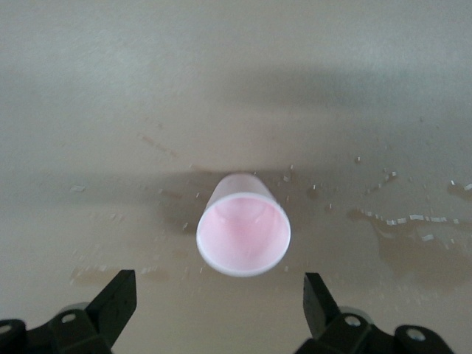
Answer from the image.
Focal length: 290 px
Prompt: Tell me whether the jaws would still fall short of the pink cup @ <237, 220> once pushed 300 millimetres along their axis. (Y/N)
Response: N.

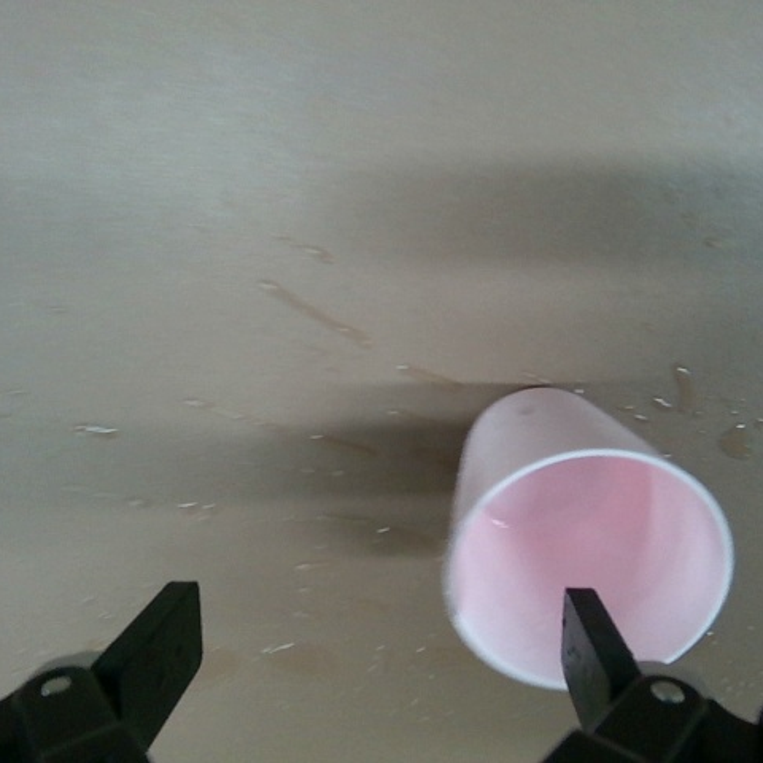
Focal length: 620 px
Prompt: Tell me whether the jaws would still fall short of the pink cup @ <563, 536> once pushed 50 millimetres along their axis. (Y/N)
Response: Y.

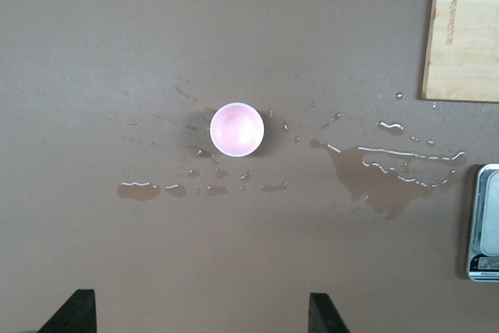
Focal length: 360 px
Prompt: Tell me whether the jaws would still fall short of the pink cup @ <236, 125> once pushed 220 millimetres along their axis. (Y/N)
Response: Y.

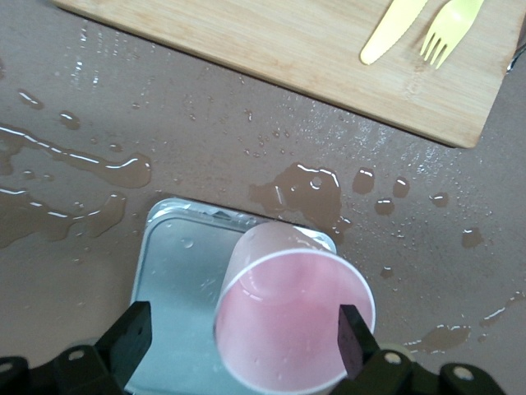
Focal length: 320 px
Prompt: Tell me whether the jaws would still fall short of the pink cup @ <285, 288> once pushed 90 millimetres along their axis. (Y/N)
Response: N.

